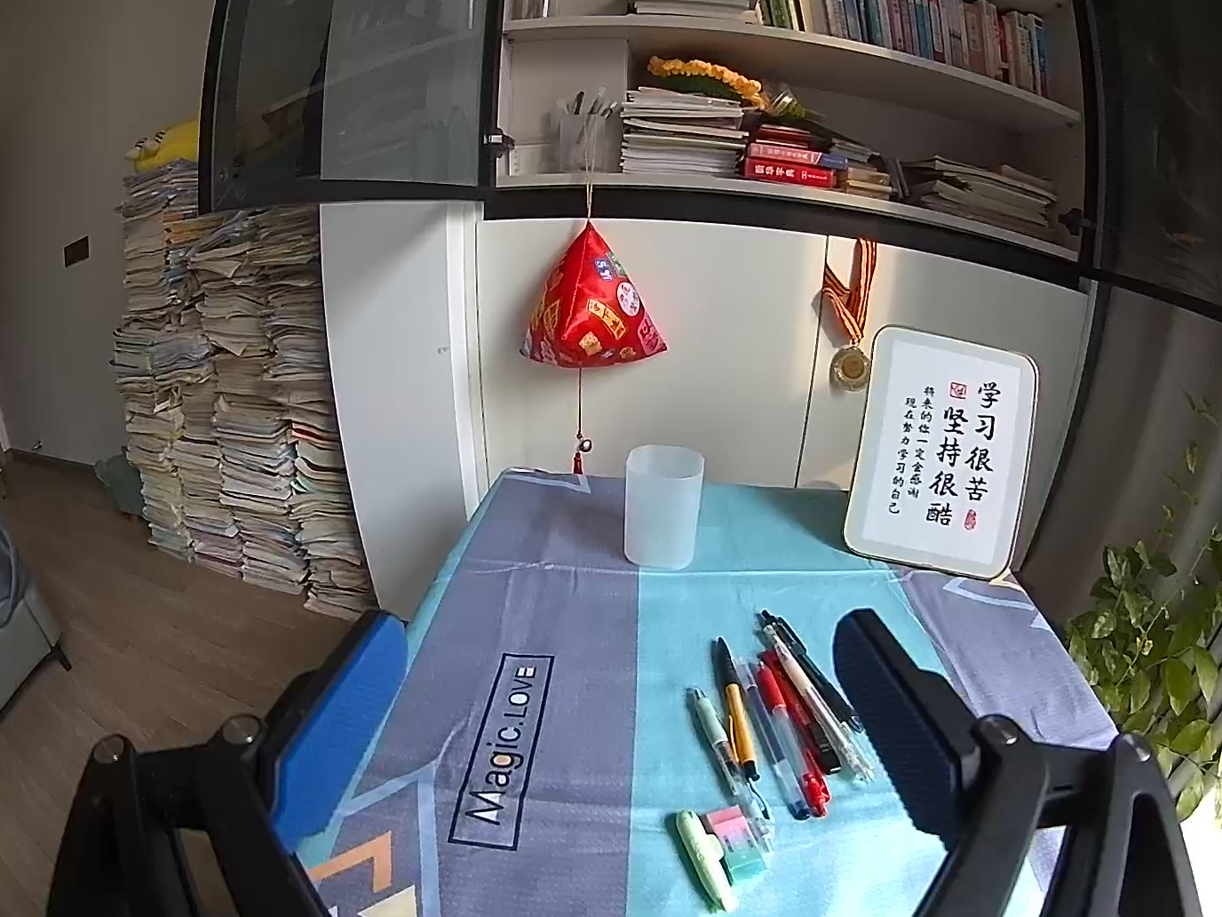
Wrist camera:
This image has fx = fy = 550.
Quick check: width of the translucent cup @ <666, 534>? (in centimetres) Write numbers in words. Answer: Six centimetres
Check the length of the translucent cup @ <666, 534>. (in centimetres) Write numbers in words. Answer: Eleven centimetres
Distance of the cloth @ <498, 863> from the lens? (in centimetres) Write numbers in words. Answer: Twenty-three centimetres
